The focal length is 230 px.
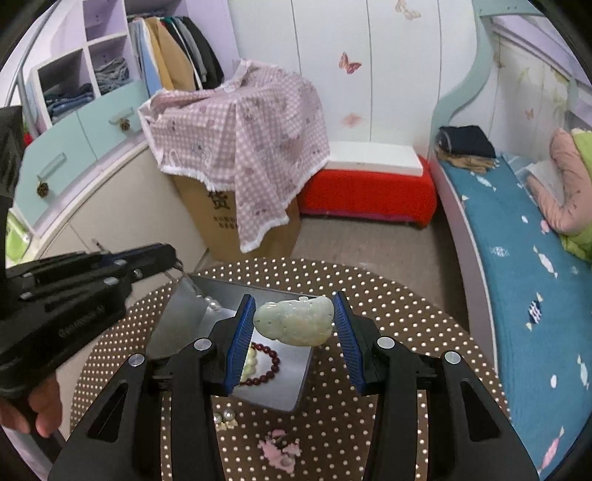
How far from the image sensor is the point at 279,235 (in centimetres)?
110.9

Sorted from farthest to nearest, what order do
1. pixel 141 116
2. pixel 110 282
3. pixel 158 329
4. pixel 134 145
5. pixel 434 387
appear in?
pixel 134 145 > pixel 141 116 > pixel 158 329 > pixel 110 282 > pixel 434 387

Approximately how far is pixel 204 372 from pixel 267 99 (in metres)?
0.867

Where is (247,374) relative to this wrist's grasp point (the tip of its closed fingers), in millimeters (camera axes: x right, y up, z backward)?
(-45, -90, -70)

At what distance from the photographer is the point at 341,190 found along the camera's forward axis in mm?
1175

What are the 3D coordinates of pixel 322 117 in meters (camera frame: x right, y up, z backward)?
(0.171, 0.708, -1.114)

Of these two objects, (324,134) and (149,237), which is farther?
(324,134)

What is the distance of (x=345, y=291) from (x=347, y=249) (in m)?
1.000

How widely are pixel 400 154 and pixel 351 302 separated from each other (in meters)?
1.185

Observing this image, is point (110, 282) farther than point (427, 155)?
No

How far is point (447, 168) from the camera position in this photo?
93.7 centimetres

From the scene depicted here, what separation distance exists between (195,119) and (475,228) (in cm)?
107.8

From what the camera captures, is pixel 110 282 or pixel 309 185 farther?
pixel 309 185

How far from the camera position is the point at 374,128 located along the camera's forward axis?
1203 millimetres

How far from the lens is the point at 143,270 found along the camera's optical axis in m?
0.116

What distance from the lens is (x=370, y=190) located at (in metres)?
1.129

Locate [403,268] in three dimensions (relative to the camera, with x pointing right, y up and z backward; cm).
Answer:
(58.0, -11.4, -108.7)

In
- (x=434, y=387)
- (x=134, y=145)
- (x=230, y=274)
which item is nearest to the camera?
(x=434, y=387)

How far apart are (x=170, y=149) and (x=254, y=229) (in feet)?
1.578

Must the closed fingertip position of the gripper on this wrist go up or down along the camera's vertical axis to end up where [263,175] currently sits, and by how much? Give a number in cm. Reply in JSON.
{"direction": "up", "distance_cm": 27.0}

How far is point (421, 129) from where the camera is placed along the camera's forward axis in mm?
1096

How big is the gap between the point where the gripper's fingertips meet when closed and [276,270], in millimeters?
163

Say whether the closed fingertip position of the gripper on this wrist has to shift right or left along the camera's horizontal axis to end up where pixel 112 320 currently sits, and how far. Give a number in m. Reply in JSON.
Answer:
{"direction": "left", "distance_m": 0.078}

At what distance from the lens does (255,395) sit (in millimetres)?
185

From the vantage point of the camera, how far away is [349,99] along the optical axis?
1111mm

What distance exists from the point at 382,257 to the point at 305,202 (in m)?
0.530

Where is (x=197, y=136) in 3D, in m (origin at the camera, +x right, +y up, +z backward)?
(-0.331, 0.384, -0.691)
